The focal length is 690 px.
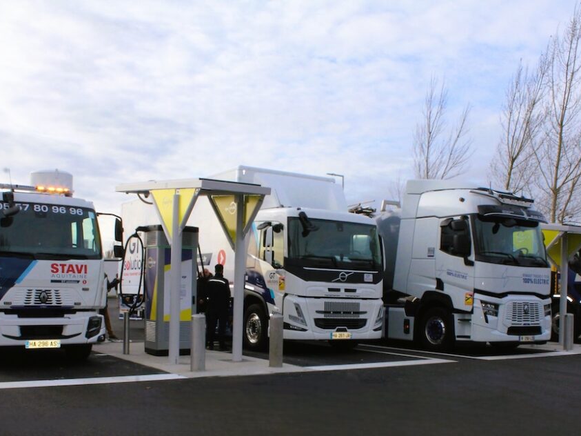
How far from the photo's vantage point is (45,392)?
8.55 m

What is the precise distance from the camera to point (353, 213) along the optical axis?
1506 centimetres

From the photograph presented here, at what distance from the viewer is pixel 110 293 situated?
36046 mm

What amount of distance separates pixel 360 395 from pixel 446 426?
1820mm

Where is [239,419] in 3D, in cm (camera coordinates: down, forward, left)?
(209, 721, 53)

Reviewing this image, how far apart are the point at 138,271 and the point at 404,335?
690 centimetres

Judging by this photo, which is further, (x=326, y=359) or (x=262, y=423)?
(x=326, y=359)

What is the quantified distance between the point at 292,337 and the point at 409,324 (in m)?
3.15

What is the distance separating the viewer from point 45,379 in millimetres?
9586

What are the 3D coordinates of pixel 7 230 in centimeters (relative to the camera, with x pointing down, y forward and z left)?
(19, 1044, 423)

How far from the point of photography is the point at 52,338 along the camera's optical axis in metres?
10.4

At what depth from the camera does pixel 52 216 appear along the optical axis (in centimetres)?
1085

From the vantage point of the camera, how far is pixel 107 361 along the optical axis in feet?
37.7

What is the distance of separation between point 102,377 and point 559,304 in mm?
12027

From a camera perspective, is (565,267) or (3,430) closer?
(3,430)

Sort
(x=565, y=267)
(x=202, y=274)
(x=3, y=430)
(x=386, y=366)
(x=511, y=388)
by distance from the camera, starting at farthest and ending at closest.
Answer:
(x=565, y=267) → (x=202, y=274) → (x=386, y=366) → (x=511, y=388) → (x=3, y=430)

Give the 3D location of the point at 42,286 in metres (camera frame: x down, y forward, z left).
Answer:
(1.02, 10.36, 3.68)

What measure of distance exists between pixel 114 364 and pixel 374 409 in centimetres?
495

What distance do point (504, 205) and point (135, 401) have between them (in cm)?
881

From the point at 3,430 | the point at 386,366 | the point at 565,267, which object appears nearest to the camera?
the point at 3,430

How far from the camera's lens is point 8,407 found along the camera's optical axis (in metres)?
7.57

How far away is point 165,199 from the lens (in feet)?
38.0

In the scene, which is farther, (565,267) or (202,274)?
(565,267)
